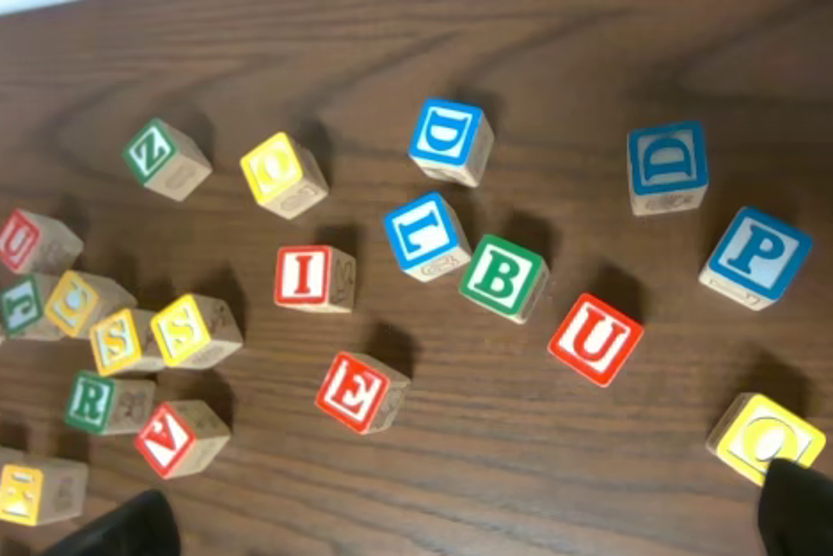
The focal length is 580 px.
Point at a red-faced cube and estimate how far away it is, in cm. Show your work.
Pixel: (595, 338)
Endpoints: (564, 319), (626, 360)
Apparent size = √((626 - 564)² + (360 - 319)²) = 74 px
Actual size ≈ 3.1 cm
Distance = focal length · actual size / apparent size = 580 · 3.1 / 74 = 24.3 cm
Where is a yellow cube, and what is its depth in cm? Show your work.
Pixel: (759, 434)
Endpoints: (744, 475), (787, 410)
Apparent size = √((787 - 744)² + (475 - 410)²) = 78 px
Actual size ≈ 3.0 cm
Distance = focal length · actual size / apparent size = 580 · 3.0 / 78 = 22.3 cm
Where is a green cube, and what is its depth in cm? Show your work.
Pixel: (505, 276)
Endpoints: (470, 262), (539, 294)
Apparent size = √((539 - 470)² + (294 - 262)²) = 76 px
Actual size ≈ 3.5 cm
Distance = focal length · actual size / apparent size = 580 · 3.5 / 76 = 26.7 cm
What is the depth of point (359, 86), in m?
0.327
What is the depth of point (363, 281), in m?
0.311
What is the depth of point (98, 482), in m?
0.343
